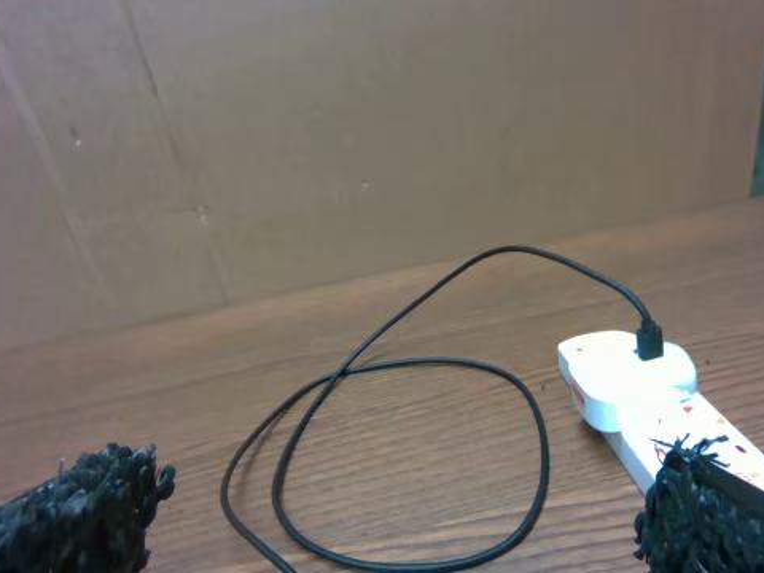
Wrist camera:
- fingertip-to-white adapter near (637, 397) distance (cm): 24
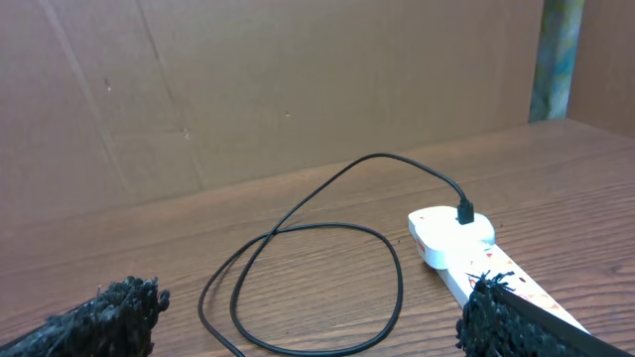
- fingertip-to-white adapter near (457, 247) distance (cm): 24
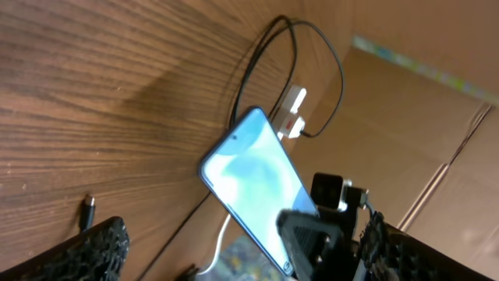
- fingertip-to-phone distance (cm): 10
